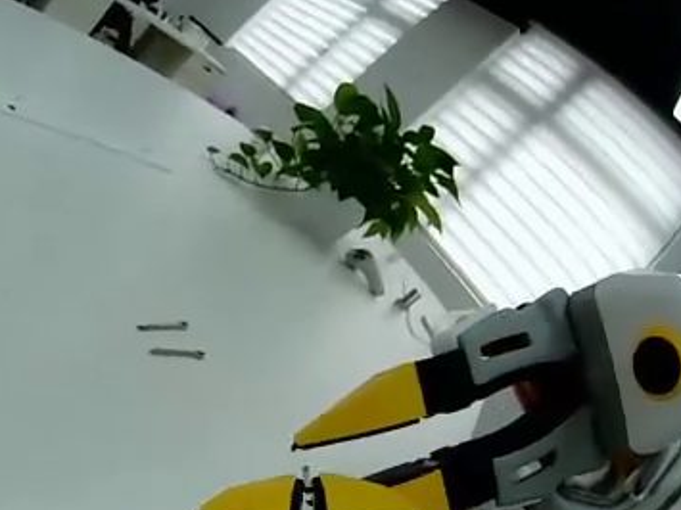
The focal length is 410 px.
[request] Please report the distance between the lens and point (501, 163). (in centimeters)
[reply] It's 239.5 centimeters away.
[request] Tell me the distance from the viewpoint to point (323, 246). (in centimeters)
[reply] Roughly 89.6 centimeters.
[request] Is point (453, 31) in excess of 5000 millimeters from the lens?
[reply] No.
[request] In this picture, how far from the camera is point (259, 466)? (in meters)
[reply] 0.257 meters.
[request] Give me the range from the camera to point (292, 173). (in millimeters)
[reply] Approximately 776 millimeters.
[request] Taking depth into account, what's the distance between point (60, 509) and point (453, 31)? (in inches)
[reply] Best guess: 129.3 inches.
